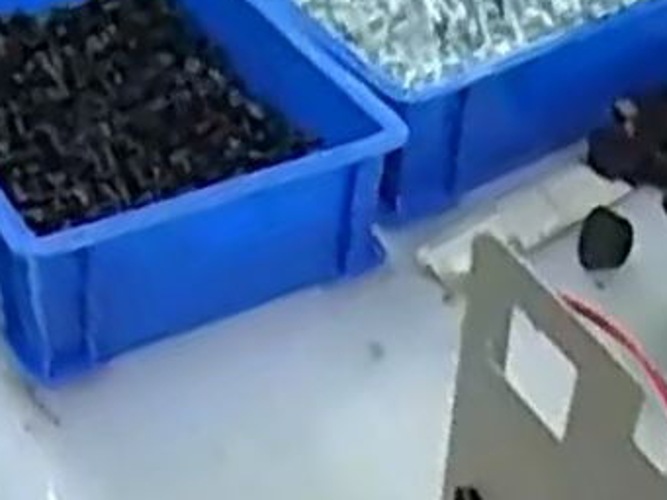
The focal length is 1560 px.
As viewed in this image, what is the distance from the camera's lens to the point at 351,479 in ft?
1.724

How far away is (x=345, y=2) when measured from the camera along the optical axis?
0.666 meters

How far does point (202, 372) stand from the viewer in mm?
559

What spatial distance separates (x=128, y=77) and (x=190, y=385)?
0.481 feet

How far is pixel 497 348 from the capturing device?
1.192 feet

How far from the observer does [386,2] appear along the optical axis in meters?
0.667

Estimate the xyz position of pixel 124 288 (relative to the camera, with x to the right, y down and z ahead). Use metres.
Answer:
(-0.070, 0.013, 0.533)

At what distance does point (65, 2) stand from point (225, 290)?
0.177 m

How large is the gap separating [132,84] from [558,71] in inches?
6.76

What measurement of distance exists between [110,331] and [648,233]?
0.712ft

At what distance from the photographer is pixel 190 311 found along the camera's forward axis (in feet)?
1.839

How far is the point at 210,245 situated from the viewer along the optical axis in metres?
0.540

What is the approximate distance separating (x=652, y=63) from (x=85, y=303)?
27.8 cm

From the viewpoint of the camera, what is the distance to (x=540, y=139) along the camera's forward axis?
2.132ft

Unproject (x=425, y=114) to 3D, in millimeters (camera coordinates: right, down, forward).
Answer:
(35, -52, 591)

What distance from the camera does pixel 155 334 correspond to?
558mm

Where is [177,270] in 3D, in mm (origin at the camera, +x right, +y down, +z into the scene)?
(-53, 7, 540)

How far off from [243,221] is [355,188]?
4.5 centimetres
